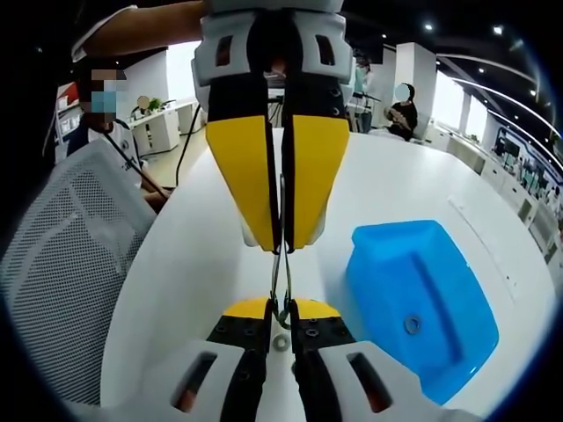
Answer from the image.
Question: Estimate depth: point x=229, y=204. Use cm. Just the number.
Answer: 26.5

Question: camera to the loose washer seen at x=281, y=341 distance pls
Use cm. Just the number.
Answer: 12.4

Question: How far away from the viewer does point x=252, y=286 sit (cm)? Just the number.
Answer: 16.5

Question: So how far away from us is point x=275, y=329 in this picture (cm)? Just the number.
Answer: 13.3

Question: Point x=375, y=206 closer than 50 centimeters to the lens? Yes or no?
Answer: yes

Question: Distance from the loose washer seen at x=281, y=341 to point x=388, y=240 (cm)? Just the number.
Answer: 13.6

